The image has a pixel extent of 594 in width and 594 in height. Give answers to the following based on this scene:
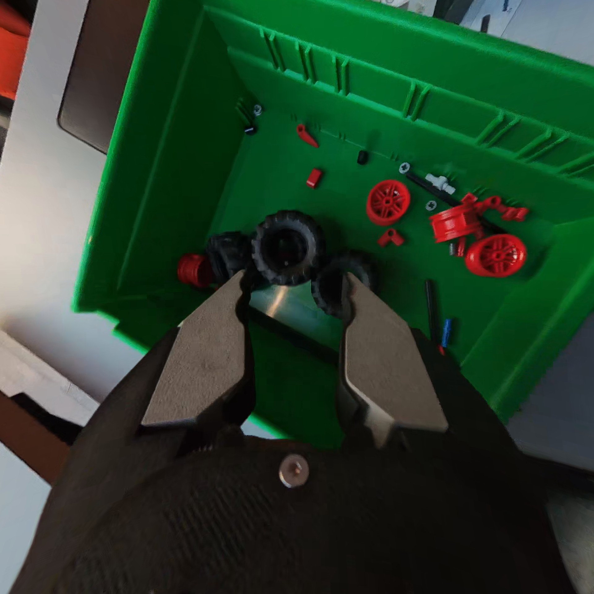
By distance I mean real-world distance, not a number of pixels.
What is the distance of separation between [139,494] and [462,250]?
232mm

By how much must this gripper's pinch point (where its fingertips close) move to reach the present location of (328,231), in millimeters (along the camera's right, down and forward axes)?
(28, -43, 69)

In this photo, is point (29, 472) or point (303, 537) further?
point (29, 472)

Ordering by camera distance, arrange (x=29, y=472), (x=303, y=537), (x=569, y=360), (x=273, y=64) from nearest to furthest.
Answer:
(x=303, y=537)
(x=273, y=64)
(x=569, y=360)
(x=29, y=472)

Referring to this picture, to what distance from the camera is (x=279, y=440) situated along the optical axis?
0.485 ft

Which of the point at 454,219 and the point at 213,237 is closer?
the point at 454,219

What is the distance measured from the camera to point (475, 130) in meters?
0.142

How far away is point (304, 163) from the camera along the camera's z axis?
0.220 m

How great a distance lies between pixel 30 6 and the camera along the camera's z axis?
1.029 metres

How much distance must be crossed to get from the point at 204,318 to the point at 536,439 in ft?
0.926

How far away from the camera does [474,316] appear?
204 mm

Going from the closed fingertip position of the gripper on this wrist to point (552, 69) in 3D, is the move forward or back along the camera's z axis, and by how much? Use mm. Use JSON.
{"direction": "back", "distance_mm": 53}

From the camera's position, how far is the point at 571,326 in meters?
0.150

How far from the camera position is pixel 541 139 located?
125 mm

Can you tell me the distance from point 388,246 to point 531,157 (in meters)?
0.096

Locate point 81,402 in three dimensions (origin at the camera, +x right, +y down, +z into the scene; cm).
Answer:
(-27.4, 13.5, 31.7)

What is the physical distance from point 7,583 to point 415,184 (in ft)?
1.914

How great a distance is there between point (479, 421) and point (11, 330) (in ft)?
1.627

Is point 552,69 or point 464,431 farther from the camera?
point 552,69

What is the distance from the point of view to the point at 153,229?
7.55 inches

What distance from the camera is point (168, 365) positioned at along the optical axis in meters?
0.077

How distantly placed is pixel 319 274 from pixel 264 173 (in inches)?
4.31

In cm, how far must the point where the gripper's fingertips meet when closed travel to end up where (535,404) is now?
22.7

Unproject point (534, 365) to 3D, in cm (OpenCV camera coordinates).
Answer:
(15.0, 4.3, 15.7)

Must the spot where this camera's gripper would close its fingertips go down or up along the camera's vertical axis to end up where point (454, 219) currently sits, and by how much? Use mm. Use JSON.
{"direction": "up", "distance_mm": 40}

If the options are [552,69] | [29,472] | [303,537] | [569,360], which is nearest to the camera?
[303,537]

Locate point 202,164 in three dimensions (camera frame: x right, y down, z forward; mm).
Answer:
(-77, -109, 205)
